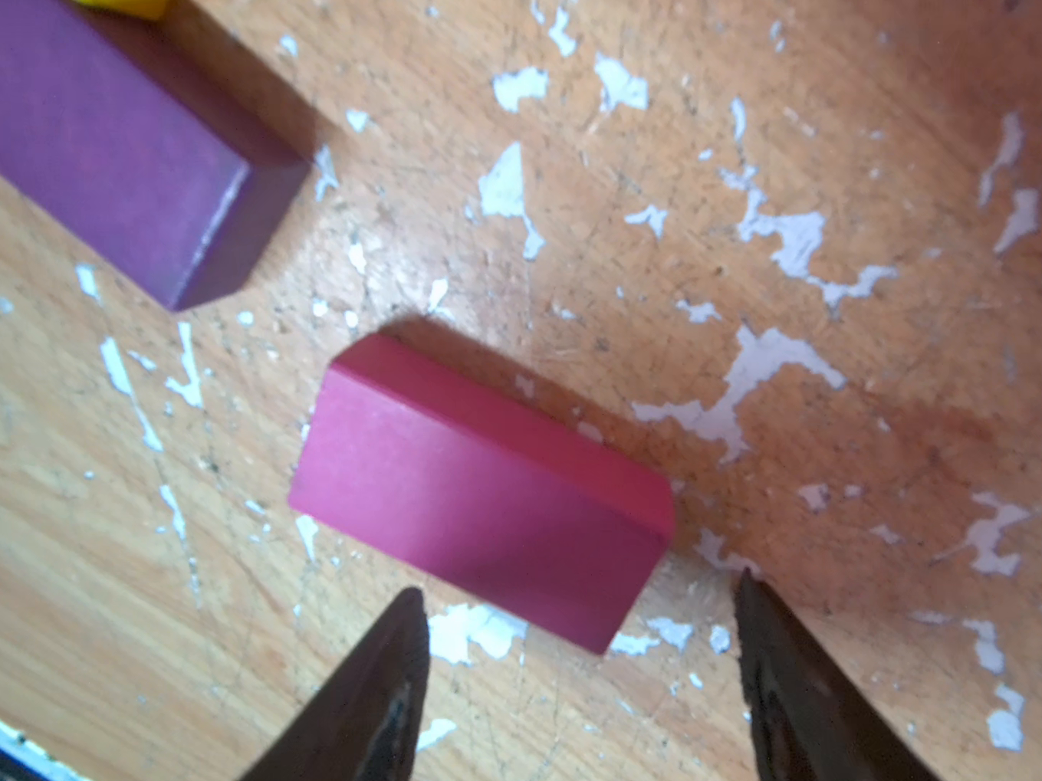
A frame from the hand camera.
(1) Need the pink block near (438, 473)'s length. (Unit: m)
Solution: 0.060 m
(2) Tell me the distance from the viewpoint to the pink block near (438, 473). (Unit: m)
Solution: 0.084 m
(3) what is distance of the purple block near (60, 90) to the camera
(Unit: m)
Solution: 0.075 m
